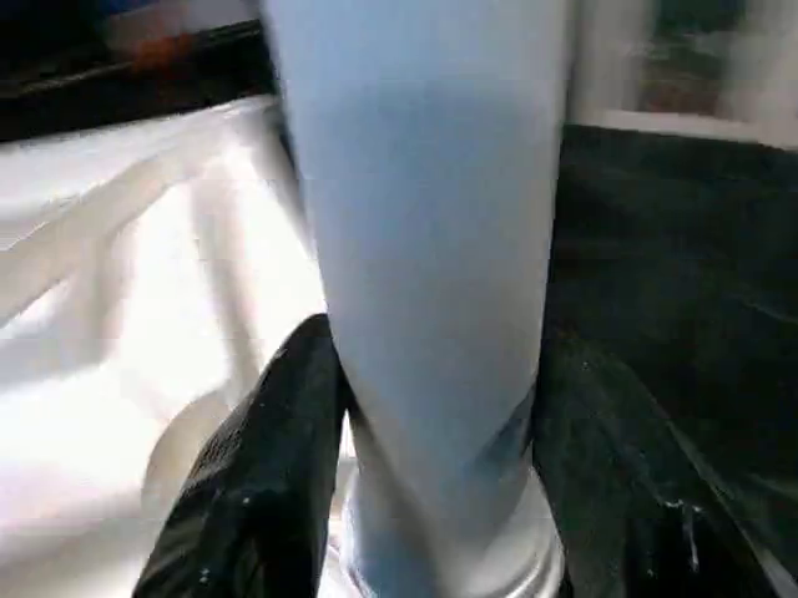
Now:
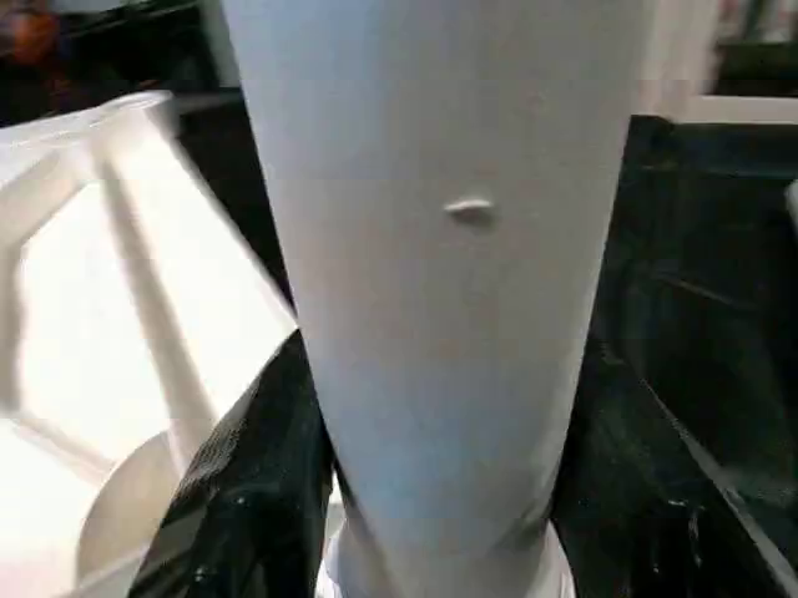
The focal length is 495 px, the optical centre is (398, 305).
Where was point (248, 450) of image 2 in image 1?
on the gripper
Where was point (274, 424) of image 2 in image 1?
on the gripper
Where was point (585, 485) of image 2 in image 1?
on the gripper
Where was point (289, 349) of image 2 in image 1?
on the gripper
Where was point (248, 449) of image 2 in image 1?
on the gripper
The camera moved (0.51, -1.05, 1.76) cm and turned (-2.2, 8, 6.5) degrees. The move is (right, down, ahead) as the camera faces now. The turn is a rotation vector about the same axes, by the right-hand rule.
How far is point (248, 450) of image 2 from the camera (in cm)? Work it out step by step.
Same point in image 1: it moves with the camera, so can't triangulate
Depth ≈ 6.2 cm
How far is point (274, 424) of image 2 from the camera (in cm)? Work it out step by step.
Same point in image 1: it moves with the camera, so can't triangulate
Depth ≈ 6.6 cm
